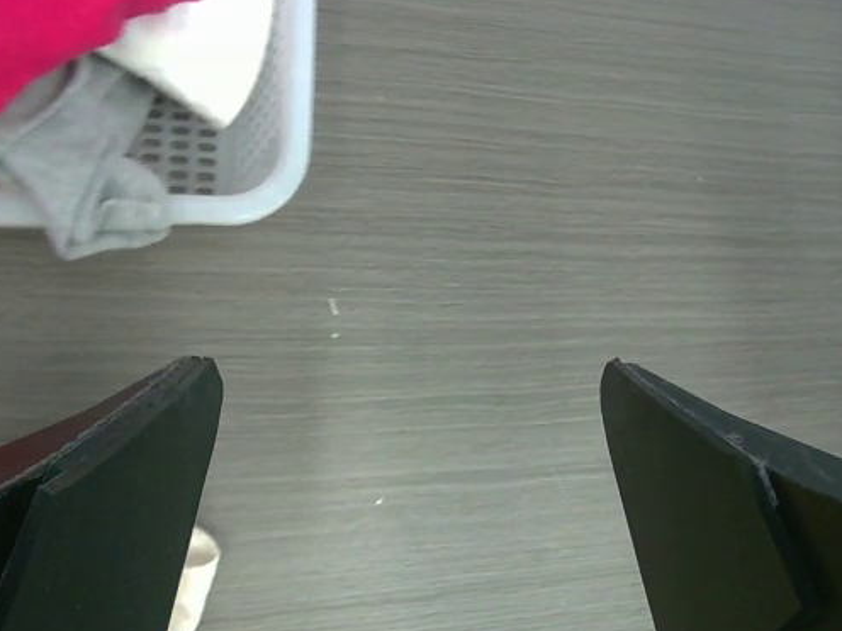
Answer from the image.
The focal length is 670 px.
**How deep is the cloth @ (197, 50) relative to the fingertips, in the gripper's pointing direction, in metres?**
0.225

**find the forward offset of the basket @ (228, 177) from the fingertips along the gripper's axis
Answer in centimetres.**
23.0

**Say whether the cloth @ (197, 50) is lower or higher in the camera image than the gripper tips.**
higher

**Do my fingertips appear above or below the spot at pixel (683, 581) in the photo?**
above

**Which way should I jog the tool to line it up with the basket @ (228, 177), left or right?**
left

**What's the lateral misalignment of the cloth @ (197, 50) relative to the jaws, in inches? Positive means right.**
-4.3

